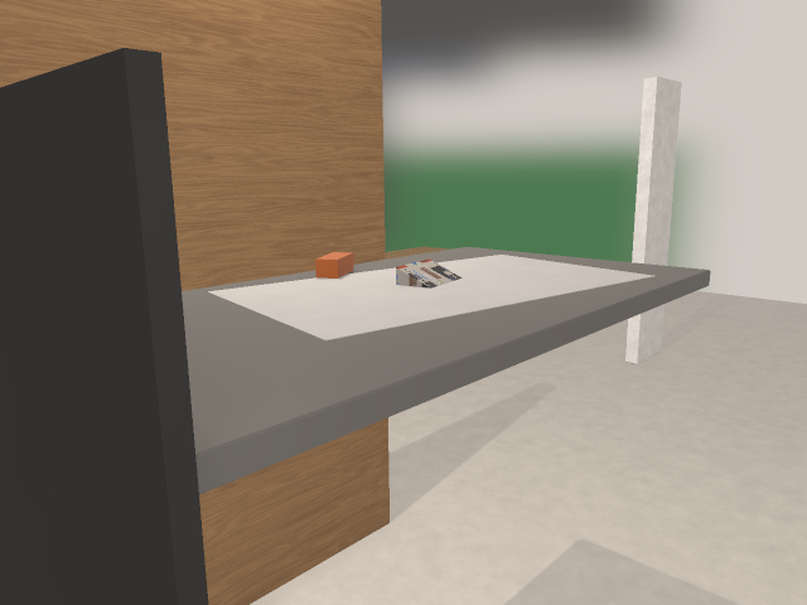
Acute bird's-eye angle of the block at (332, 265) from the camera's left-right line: 77 degrees
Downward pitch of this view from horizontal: 12 degrees
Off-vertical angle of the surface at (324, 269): 0 degrees
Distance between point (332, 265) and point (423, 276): 6 inches
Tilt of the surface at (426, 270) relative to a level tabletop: 24 degrees
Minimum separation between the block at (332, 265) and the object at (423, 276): 4 inches
